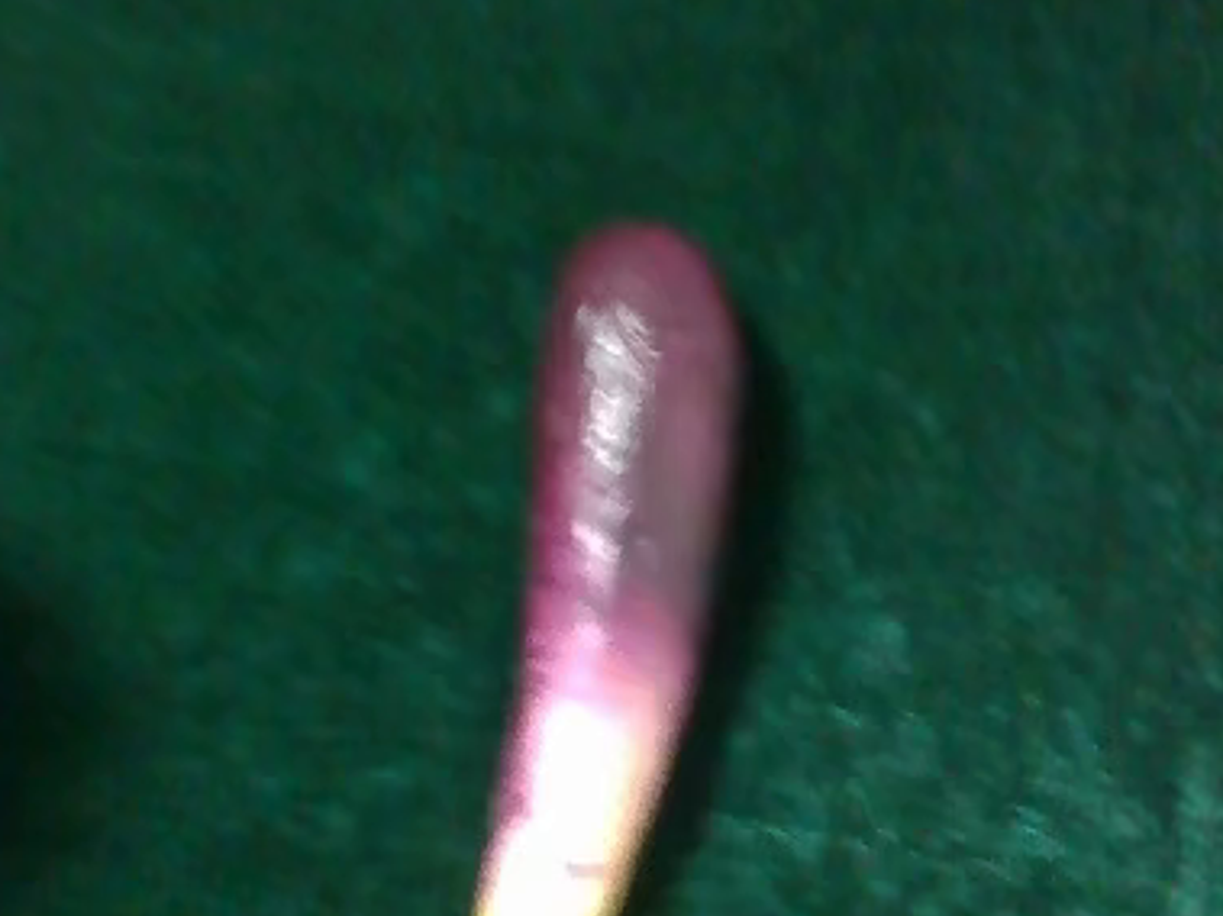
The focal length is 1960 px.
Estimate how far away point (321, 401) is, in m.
0.439
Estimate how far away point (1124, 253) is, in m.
0.478
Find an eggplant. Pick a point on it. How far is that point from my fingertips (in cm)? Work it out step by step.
Where the fingertips would meet: at (599, 804), depth: about 12.0 cm
Eggplant: at (617, 572), depth: about 39.7 cm
Forward = object depth - fingertip depth = 39.7 - 12.0 = 27.7 cm
Right of the fingertips: about 0.9 cm
Down from the fingertips: about 2.2 cm
Distance = sqrt(forward^2 + right^2 + down^2) = sqrt(27.7^2 + 0.9^2 + 2.2^2) = 27.8 cm
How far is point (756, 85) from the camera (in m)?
0.478
